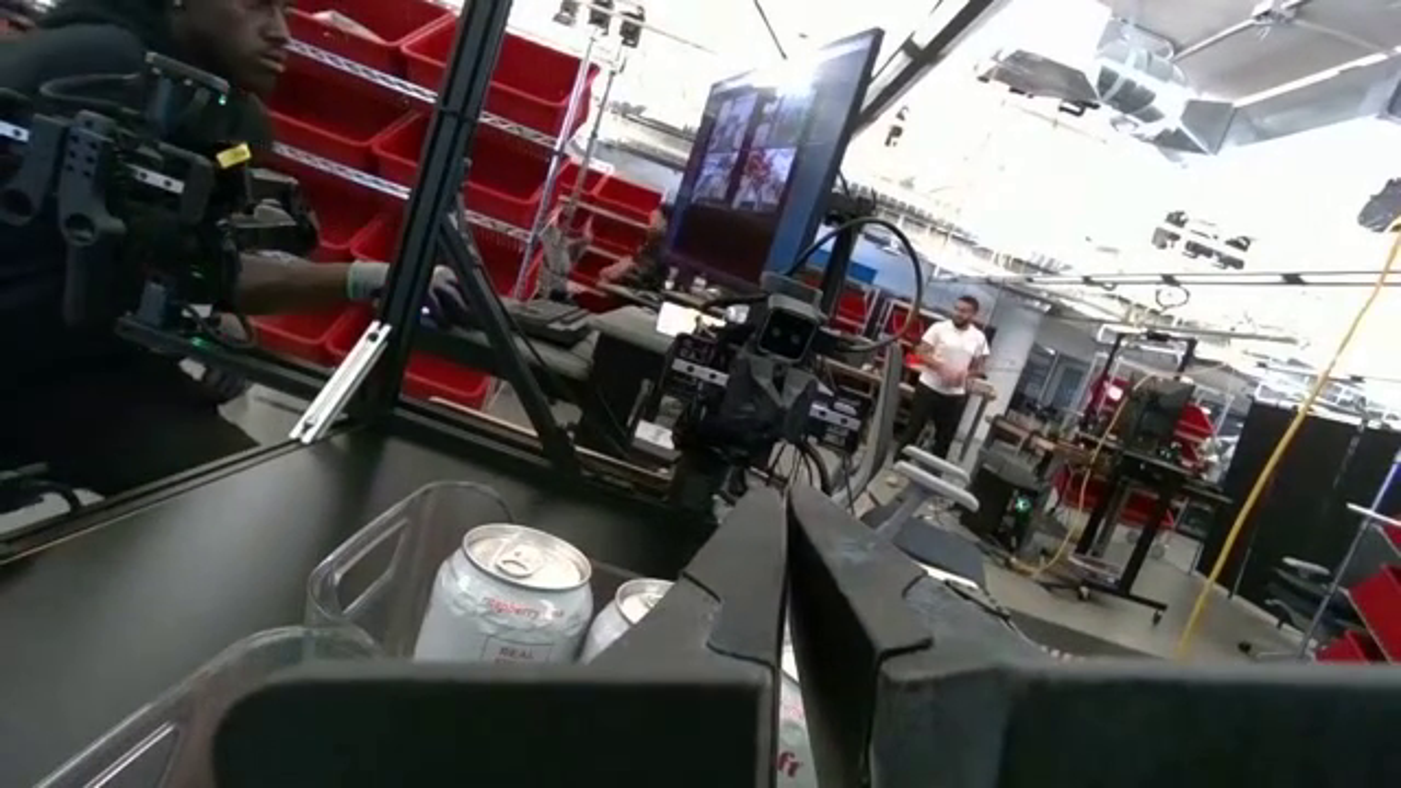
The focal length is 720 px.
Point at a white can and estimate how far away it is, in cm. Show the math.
Location: (513, 598)
Endpoints: (432, 594), (589, 594)
Apparent size = 589 - 432 = 157 px
True size ~ 6.2 cm
Distance = focal length * true size / apparent size = 720 * 6.2 / 157 = 28.4 cm
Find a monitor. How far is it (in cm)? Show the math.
Location: (780, 110)
Endpoints: (724, 282), (798, 58)
Apparent size = sqrt((798 - 724)**2 + (282 - 58)**2) = 236 px
True size ~ 42.4 cm
Distance = focal length * true size / apparent size = 720 * 42.4 / 236 = 129.4 cm
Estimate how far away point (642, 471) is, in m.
0.863
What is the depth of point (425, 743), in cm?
3.6
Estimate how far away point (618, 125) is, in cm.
455.1
